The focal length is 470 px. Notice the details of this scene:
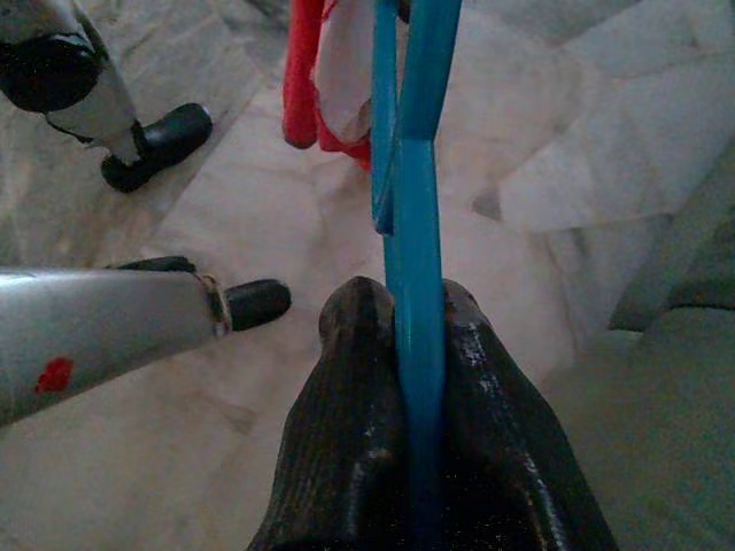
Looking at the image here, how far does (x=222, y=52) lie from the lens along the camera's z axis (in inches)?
27.88

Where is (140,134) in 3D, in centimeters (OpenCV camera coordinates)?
(-29.1, -17.8, 59.7)

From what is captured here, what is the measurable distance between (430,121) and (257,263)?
63.0 cm

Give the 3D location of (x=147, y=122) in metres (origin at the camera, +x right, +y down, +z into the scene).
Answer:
(-0.331, -0.228, 0.701)

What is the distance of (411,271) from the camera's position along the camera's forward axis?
71 millimetres

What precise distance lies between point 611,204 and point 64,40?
2.296 ft

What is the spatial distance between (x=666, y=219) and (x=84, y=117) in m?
0.769

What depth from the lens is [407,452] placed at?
0.061m

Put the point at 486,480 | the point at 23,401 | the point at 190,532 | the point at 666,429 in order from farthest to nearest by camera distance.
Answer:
the point at 190,532 > the point at 666,429 > the point at 23,401 > the point at 486,480

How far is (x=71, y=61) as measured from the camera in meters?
0.366

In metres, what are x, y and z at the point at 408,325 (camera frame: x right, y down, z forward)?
(0.006, 0.008, 0.068)

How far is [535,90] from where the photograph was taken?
71.7 cm

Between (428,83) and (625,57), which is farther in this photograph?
(625,57)

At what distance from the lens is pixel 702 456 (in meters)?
0.315

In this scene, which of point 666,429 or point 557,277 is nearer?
point 666,429

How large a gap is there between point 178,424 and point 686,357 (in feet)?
2.033

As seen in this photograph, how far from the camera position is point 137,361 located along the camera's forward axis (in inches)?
10.67

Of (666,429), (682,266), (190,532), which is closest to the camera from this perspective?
(666,429)

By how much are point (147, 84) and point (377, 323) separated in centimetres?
77.5

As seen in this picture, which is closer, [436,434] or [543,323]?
[436,434]

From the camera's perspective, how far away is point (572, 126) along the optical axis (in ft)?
2.338

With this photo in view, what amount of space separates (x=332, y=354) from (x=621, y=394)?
412 mm

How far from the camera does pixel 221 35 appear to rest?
71.0 centimetres
